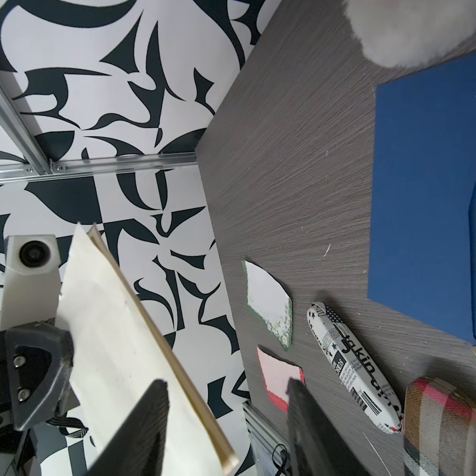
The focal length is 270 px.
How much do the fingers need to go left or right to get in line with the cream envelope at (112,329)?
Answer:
left 2.5 inches
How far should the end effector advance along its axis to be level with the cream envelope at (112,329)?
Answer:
~1.6 inches
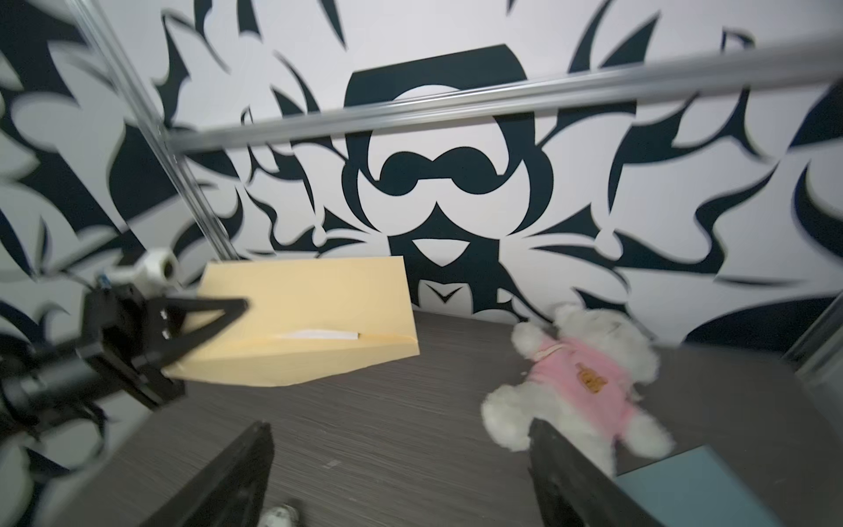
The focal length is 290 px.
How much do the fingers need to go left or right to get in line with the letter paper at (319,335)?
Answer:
left 3.0 inches
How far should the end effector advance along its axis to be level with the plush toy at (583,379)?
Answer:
~9.5 inches
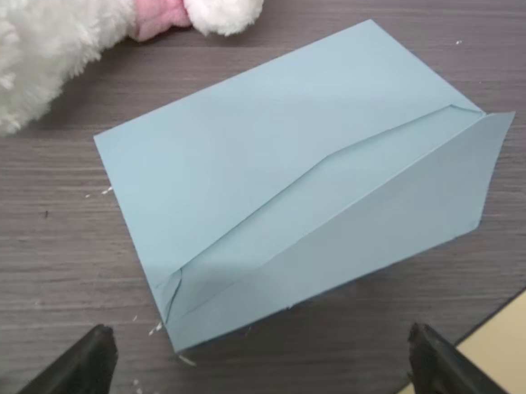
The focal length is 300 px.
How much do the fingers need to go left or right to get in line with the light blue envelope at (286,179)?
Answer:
right 0.3 inches
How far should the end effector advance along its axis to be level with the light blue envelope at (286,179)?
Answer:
~3.2 inches
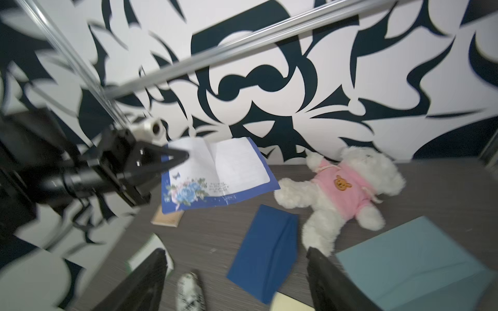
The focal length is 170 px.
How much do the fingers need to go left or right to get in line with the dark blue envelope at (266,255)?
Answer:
right 2.6 inches
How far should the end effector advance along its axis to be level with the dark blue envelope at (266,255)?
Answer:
~9.3 inches
